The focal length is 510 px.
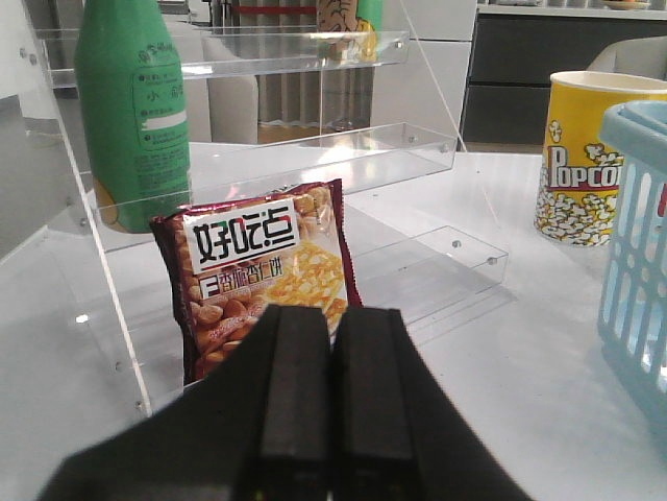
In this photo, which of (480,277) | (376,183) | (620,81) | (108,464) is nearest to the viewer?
(108,464)

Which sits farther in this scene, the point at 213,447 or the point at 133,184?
the point at 133,184

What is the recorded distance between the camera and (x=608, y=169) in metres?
0.534

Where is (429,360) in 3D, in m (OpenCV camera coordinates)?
(0.074, 0.103, 0.397)

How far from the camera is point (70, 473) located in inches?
2.40

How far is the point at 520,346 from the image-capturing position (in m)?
0.417

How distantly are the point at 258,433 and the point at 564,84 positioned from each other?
0.550 metres

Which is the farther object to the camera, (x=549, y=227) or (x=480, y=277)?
(x=549, y=227)

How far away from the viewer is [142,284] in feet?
1.603

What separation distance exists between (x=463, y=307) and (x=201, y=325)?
0.246 m

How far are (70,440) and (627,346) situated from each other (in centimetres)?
38.0

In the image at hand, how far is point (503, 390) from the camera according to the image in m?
0.369

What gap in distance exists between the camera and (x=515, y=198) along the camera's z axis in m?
0.717

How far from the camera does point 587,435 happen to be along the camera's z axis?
333 mm

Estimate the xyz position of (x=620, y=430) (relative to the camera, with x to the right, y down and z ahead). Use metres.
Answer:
(0.187, 0.133, 0.337)

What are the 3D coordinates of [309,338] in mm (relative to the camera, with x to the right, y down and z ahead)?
(-5, 22, 100)

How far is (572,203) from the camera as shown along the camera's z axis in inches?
22.25

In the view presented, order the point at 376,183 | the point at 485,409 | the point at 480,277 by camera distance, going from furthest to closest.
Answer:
1. the point at 480,277
2. the point at 376,183
3. the point at 485,409

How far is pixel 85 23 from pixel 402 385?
319mm

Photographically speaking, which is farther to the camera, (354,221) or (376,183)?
(354,221)

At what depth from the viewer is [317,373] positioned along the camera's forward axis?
0.090m

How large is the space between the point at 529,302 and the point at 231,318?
0.286 m

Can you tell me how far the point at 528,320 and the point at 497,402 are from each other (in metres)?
0.114
